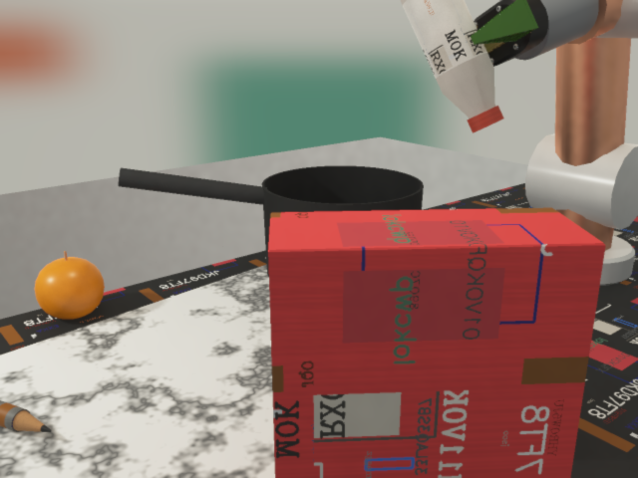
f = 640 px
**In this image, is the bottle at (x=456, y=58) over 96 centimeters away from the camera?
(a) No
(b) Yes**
a

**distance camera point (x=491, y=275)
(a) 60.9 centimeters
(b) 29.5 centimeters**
b

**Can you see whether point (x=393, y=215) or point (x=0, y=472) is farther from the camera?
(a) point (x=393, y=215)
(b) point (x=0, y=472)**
b

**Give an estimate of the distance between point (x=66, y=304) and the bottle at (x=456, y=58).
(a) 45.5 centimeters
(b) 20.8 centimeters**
a

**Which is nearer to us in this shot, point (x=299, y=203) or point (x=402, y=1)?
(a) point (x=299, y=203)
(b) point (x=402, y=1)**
b

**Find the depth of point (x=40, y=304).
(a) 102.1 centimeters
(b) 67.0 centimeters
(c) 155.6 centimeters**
b

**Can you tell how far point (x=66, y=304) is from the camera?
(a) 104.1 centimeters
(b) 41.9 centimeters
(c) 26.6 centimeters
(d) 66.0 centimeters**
d

